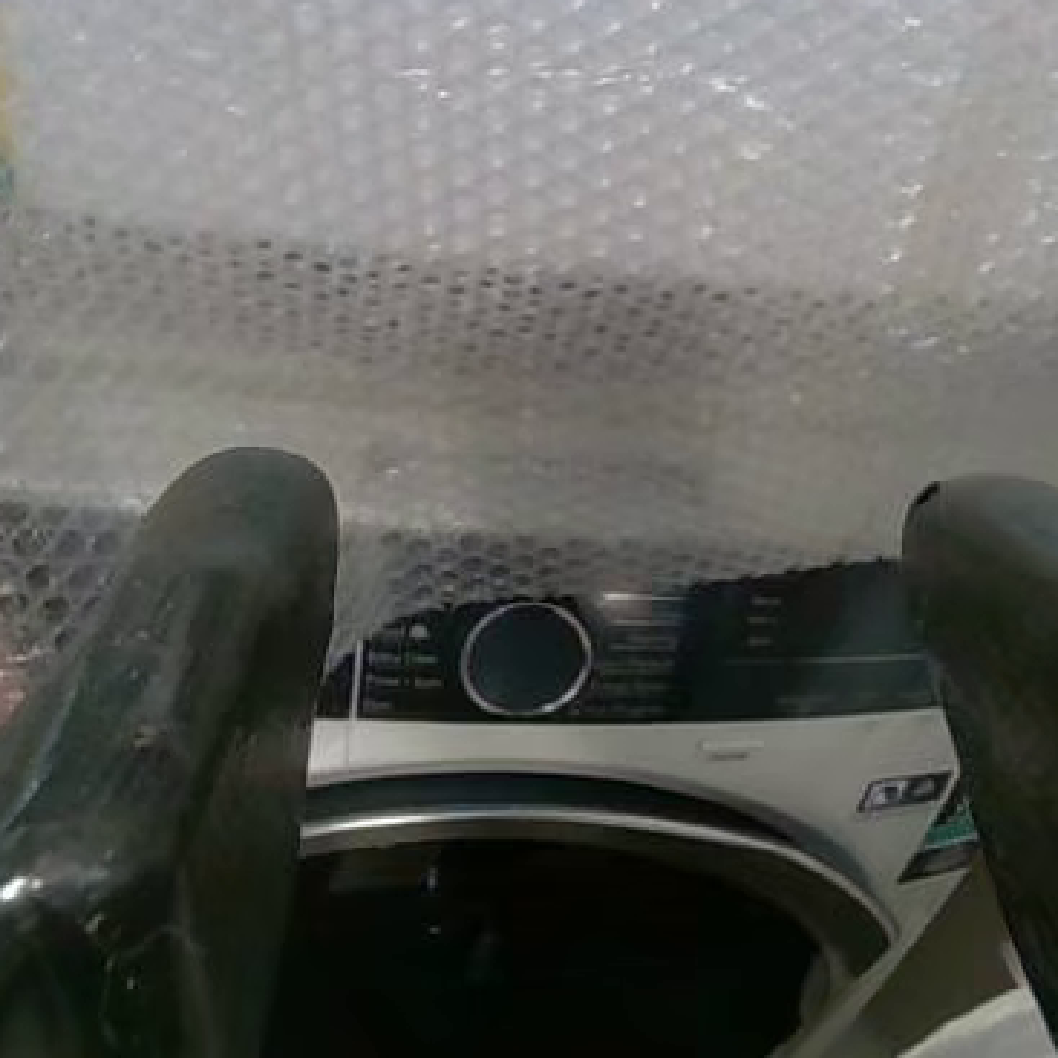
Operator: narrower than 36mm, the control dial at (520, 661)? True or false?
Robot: False
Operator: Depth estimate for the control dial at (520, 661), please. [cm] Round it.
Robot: 45
